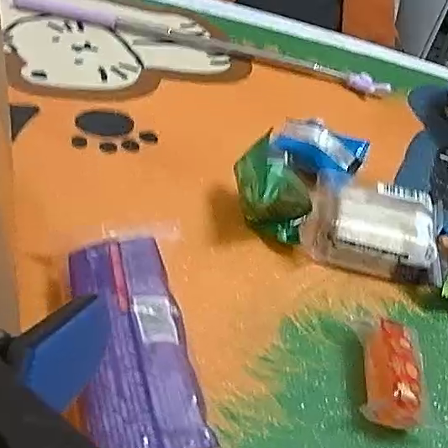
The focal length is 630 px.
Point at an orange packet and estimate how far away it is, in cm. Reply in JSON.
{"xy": [391, 371], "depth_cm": 24.9}
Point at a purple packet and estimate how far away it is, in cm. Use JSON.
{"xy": [139, 350], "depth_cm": 22.3}
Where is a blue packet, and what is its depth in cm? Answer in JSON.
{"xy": [318, 144], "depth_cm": 37.1}
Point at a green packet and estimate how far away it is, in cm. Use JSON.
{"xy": [271, 189], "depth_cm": 30.7}
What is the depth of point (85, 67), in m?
0.43
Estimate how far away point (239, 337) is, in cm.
27.7
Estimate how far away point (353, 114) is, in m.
0.47
